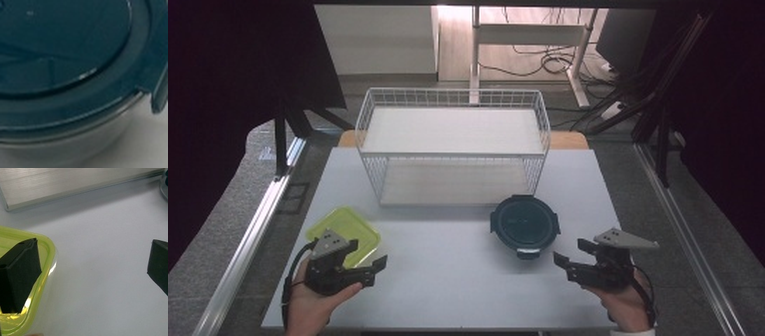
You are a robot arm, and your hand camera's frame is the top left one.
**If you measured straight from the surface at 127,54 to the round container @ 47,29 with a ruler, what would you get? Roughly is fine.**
5 centimeters

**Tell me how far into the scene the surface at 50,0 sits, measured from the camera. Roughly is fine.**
21 centimeters

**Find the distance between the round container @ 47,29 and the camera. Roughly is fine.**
20 centimeters

